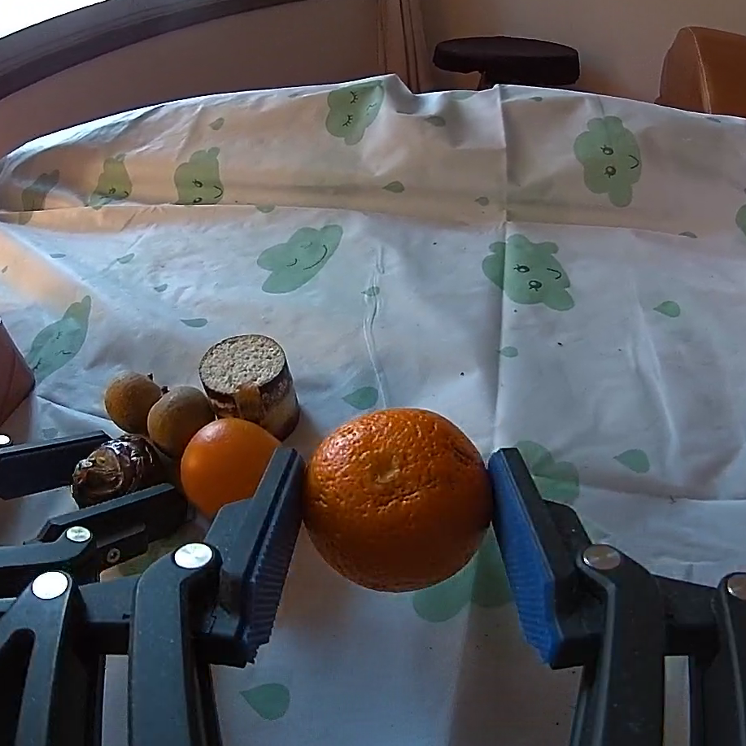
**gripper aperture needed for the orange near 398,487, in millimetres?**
Around 42 mm across.

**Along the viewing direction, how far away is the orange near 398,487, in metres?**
It's about 0.102 m away.

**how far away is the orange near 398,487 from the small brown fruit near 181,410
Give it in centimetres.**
~9.7 cm

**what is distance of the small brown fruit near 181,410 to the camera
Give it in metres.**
0.163 m or so.

